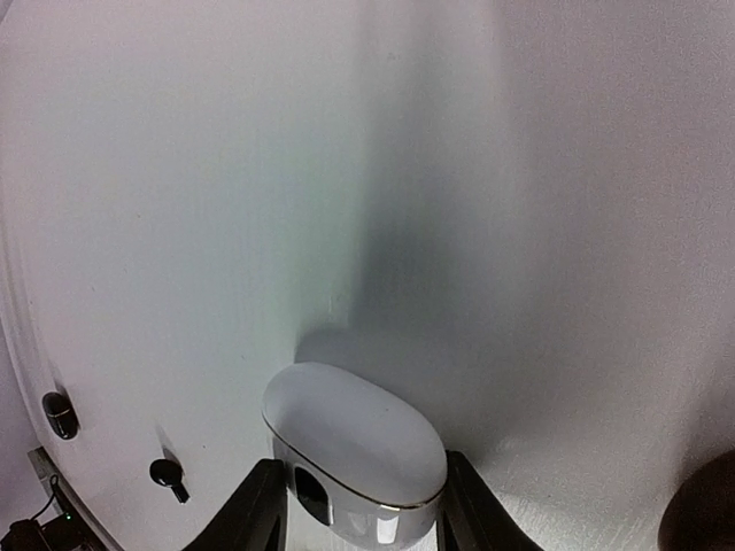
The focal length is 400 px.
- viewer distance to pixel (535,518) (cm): 8.5
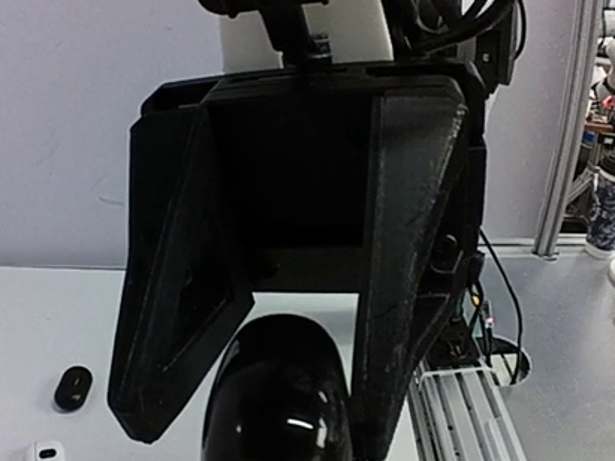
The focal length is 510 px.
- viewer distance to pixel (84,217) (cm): 81.0
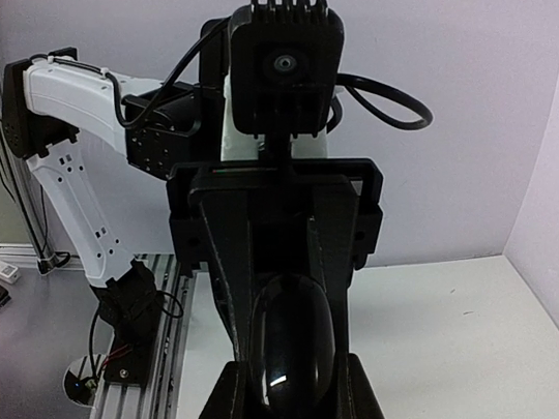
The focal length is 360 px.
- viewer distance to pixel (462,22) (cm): 47.7
